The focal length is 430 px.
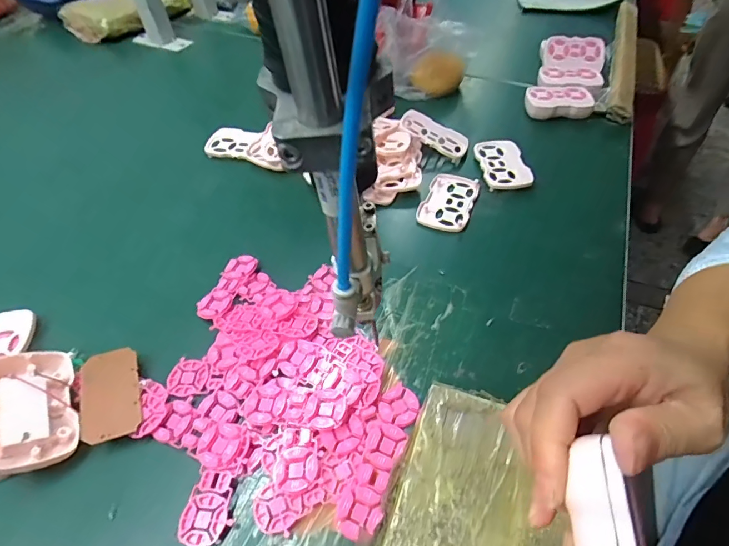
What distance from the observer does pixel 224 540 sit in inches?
10.96

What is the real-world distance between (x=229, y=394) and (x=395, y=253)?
0.653ft

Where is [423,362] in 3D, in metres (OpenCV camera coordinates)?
(0.050, 0.074, 0.351)

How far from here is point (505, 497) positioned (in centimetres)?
25.6

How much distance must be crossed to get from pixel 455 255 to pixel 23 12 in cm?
86.6

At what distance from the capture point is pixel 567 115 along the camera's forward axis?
57.4 cm

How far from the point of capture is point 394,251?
43.2 cm

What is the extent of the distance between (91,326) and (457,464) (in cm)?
33.2

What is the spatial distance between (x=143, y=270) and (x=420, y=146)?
1.085ft

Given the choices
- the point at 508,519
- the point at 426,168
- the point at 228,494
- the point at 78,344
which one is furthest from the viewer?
the point at 426,168

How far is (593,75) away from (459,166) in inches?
11.36

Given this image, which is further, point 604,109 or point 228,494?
point 604,109

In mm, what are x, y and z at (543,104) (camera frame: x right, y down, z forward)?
(246, -230, 573)

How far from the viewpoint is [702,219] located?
1.500 m

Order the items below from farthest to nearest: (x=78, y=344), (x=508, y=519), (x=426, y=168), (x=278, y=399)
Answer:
1. (x=426, y=168)
2. (x=78, y=344)
3. (x=278, y=399)
4. (x=508, y=519)

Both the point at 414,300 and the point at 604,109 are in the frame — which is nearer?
the point at 414,300

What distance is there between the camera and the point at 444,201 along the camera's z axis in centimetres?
47.7

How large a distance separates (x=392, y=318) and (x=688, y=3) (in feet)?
6.062

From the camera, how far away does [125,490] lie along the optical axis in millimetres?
302

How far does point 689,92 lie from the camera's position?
139.9cm

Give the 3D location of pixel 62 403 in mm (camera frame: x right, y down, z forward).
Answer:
(-221, 97, 335)

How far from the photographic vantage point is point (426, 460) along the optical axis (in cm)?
27.6

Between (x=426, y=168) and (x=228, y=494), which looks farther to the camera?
(x=426, y=168)
